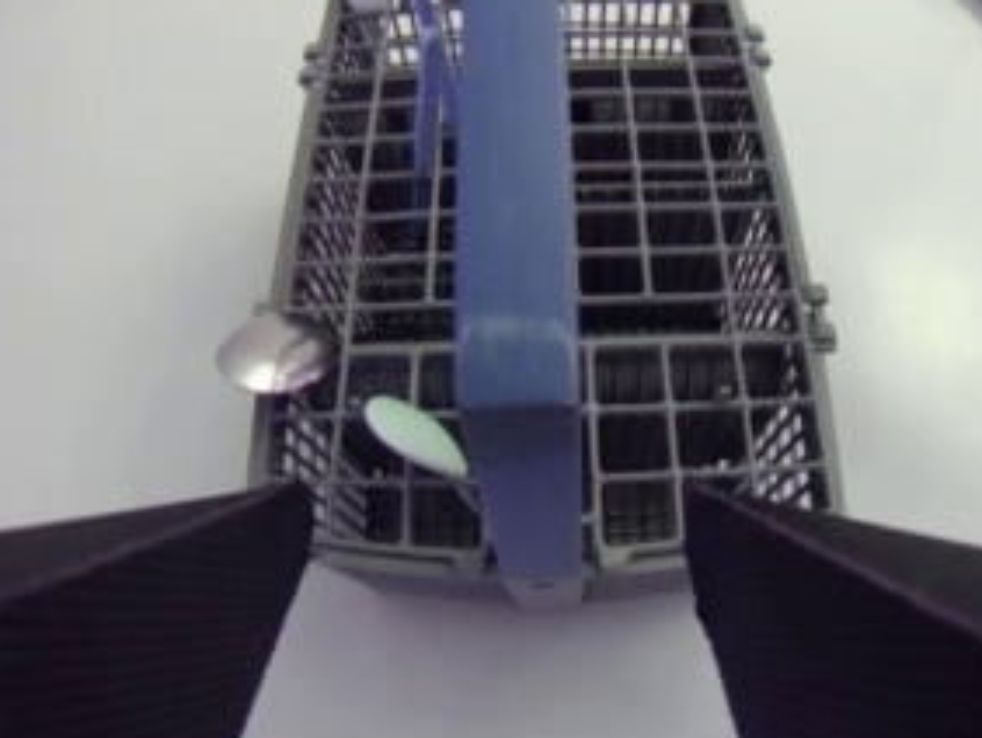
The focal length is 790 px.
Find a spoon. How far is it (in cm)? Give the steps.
Position in the image: (280, 353)
Edges: (217, 355), (336, 355)
Apparent size = 336 - 217 = 119 px
Actual size ≈ 3.3 cm
Distance = focal length * actual size / apparent size = 790 * 3.3 / 119 = 21.9 cm
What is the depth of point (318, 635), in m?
0.28
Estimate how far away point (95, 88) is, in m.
0.43
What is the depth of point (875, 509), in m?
0.29
